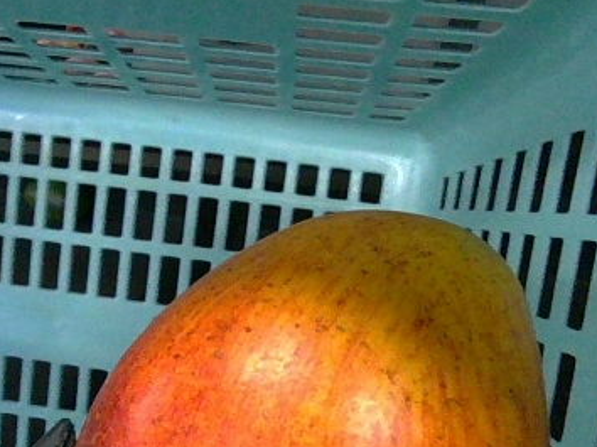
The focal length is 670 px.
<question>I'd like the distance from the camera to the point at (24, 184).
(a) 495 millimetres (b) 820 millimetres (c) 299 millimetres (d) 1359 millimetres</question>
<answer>(c) 299 millimetres</answer>
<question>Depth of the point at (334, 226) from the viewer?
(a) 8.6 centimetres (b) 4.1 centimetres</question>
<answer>(a) 8.6 centimetres</answer>
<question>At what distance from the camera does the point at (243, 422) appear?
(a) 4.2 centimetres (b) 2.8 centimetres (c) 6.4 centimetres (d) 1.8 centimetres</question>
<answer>(c) 6.4 centimetres</answer>
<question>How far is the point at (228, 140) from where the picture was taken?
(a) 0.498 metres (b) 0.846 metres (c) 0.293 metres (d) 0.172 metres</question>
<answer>(c) 0.293 metres</answer>
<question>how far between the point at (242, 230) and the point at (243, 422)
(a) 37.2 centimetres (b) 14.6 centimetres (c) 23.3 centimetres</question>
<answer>(c) 23.3 centimetres</answer>
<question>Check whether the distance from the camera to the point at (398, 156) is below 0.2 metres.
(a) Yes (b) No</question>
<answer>(b) No</answer>
